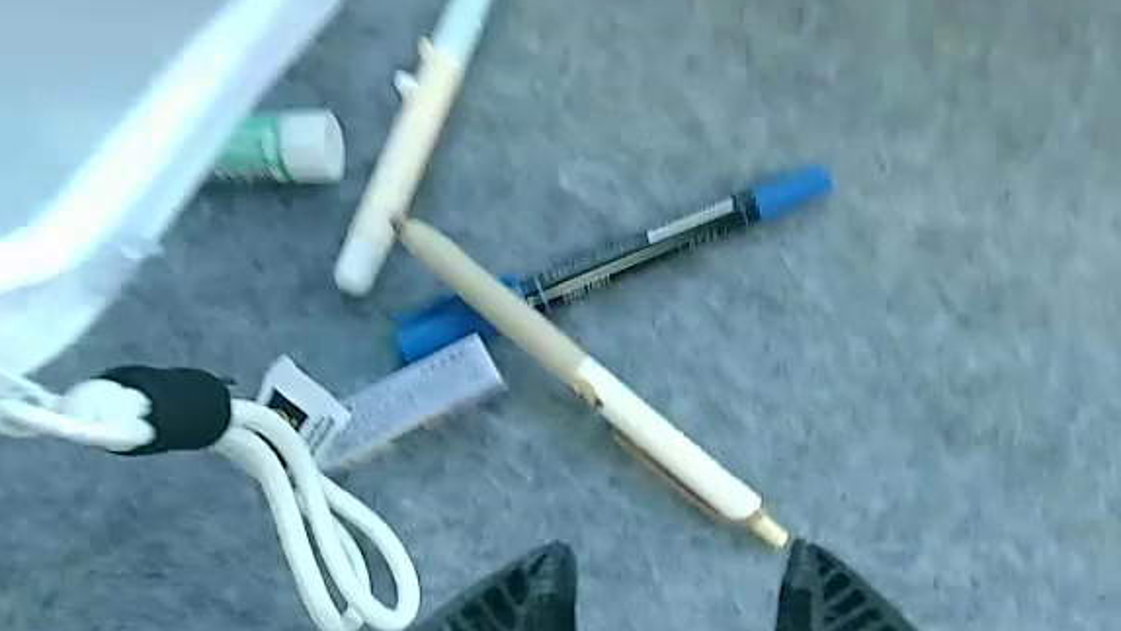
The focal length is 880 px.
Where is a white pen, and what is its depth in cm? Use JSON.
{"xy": [428, 108], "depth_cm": 26.6}
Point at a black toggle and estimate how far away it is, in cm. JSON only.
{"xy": [168, 405], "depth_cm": 15.3}
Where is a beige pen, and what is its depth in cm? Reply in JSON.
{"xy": [582, 379], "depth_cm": 24.7}
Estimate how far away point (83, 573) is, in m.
0.25
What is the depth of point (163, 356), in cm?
26.0
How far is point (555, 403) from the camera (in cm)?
26.1
